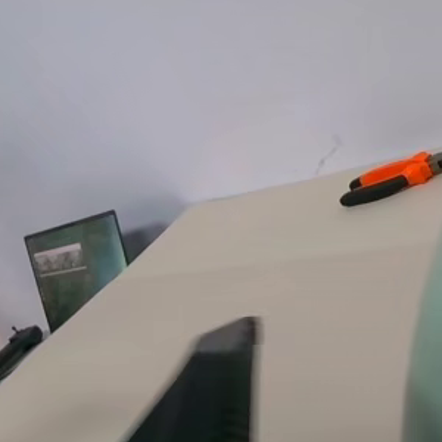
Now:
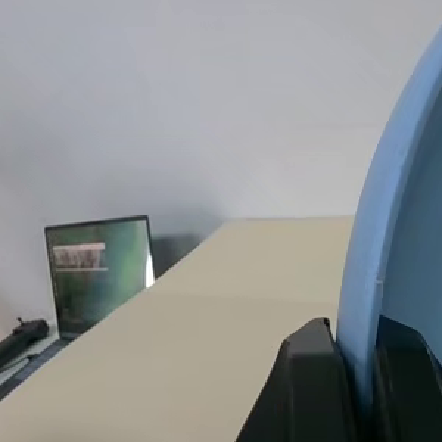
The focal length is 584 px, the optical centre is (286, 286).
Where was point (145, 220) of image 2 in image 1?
[112, 215]
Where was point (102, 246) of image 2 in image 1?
[78, 247]
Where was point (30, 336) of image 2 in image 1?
[25, 343]
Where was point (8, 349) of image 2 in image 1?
[6, 358]
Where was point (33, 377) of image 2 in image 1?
[18, 370]
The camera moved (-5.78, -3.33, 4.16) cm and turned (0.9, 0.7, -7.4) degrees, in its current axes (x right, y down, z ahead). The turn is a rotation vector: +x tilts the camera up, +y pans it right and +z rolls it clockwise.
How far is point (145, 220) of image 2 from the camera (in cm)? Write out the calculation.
Match in image 1: (112, 215)
Lens distortion: small
With the camera's turn undone = (112, 215) rotated by (-0.9, -0.7, 7.4) degrees = (115, 202)
Parallax in x = 115 - 145 = -30 px
Pixels from centre = 115 - 286 = -171 px
Depth = (focal length * move right - pixels from centre * move ahead) / parallax = (584 * (-5.78) - (-171) * 4.16) / (-30) = (-3375.52 - (-711.36)) / (-30) = -2664.16 / (-30) = 88.8 cm
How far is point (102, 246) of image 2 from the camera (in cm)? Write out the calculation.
Match in image 1: (78, 247)
Lens distortion: small
With the camera's turn undone = (78, 247) rotated by (-0.9, -0.7, 7.4) degrees = (76, 229)
Parallax in x = 76 - 102 = -26 px
Pixels from centre = 76 - 286 = -210 px
Depth = (focal length * move right - pixels from centre * move ahead) / parallax = (584 * (-5.78) - (-210) * 4.16) / (-26) = (-3375.52 - (-873.6)) / (-26) = -2501.92 / (-26) = 96.2 cm
